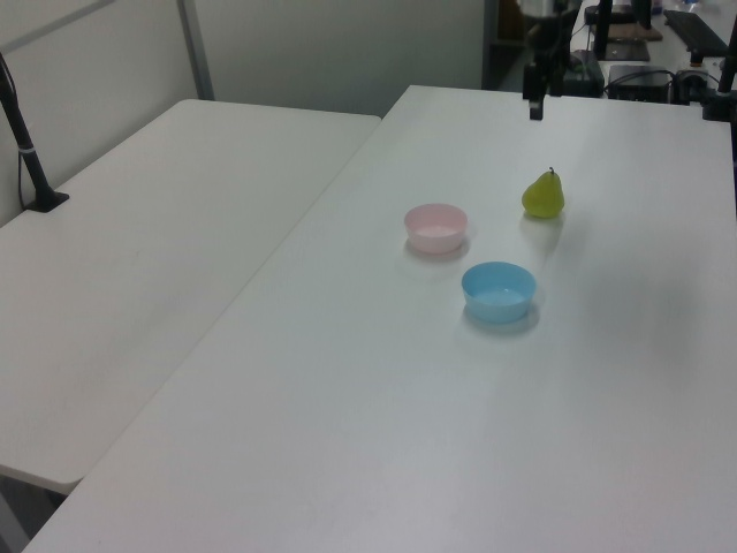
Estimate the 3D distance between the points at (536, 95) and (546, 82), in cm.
3.5
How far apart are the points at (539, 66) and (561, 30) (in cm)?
6.2
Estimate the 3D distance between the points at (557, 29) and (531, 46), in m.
0.05
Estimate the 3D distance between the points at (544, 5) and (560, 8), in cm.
2.5
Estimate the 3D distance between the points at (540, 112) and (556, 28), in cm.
13.7
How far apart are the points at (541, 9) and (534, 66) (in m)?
0.08
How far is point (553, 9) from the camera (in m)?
1.07
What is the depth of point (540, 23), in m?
1.11
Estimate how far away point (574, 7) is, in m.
1.08
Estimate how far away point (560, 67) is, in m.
1.19
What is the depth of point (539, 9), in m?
1.07
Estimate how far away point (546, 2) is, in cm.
106.4
